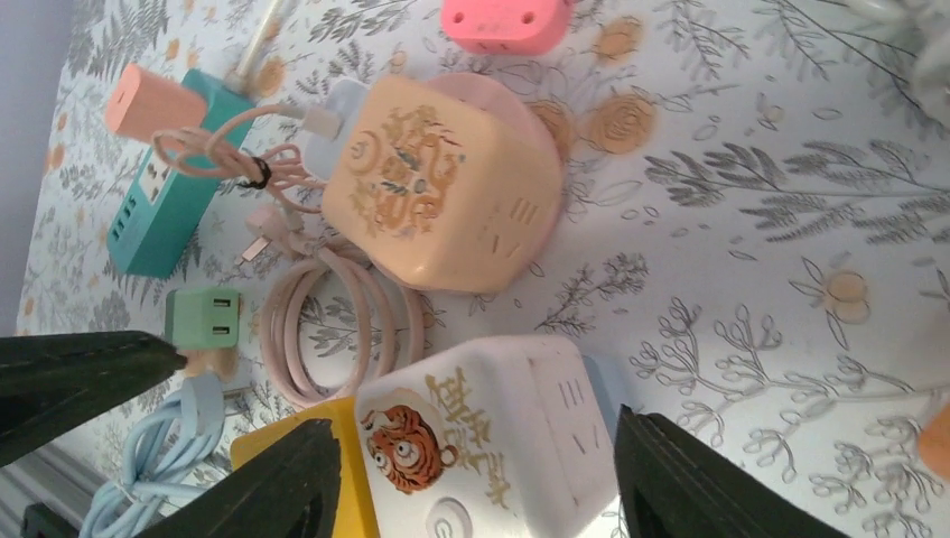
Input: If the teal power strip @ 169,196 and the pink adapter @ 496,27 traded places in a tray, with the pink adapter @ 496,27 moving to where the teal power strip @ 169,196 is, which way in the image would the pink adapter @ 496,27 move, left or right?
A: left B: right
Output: A
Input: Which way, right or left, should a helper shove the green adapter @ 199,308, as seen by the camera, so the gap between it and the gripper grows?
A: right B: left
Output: B
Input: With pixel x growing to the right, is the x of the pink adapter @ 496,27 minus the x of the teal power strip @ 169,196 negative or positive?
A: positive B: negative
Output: A
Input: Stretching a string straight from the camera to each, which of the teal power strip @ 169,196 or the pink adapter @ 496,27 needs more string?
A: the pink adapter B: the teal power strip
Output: B
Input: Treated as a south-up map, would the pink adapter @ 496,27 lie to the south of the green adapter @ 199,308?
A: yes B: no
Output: A
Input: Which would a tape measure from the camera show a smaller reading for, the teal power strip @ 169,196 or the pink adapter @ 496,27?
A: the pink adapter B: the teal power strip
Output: A
